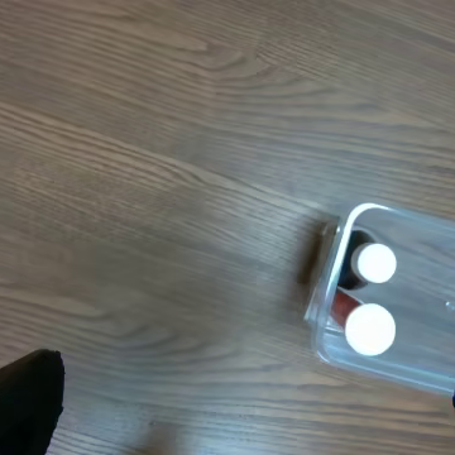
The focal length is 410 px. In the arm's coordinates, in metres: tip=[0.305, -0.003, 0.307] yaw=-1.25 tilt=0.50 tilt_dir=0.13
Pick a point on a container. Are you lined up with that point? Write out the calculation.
Container: at (440, 295)
Spot straight below the gripper: (224, 272)
Error right in the image: about 0.227 m
Error up in the image: about -0.022 m
Image right, in the arm's axes = (cos(yaw), sin(yaw)) = (cos(-1.25), sin(-1.25)) = (0.315, -0.949)
Image up, in the arm's axes = (-sin(yaw), cos(yaw)) = (0.949, 0.315)
Move = error right * image right + error up * image up = 0.227 * (0.315, -0.949) + (-0.022) * (0.949, 0.315) = (0.051, -0.222) m
New position = tip + move = (0.305, -0.003) + (0.051, -0.222) = (0.356, -0.225) m
Distance to move = sqrt(0.051^2 + (-0.222)^2) = 0.228 m
Lined up (within 0.02 m)? 0.228 >= 0.02, so no
